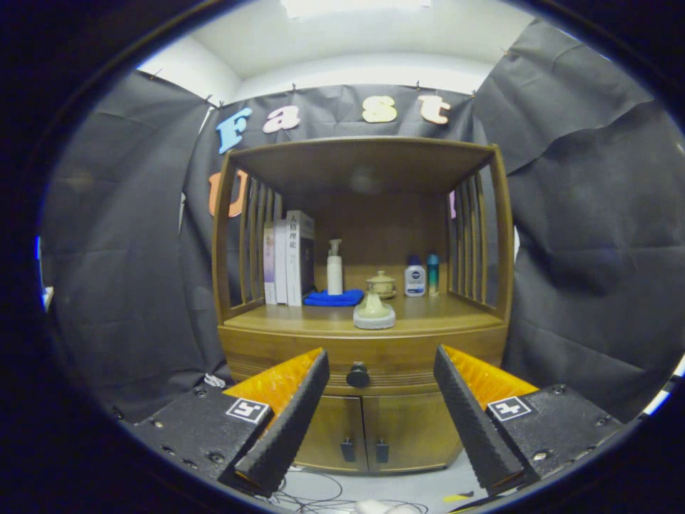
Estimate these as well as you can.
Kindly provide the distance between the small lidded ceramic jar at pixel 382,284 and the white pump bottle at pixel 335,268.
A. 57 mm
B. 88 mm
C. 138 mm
C
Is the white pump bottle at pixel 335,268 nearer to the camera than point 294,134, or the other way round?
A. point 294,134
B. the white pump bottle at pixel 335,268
B
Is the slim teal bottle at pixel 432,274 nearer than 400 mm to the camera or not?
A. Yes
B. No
B
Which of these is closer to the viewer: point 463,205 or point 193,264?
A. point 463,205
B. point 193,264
A
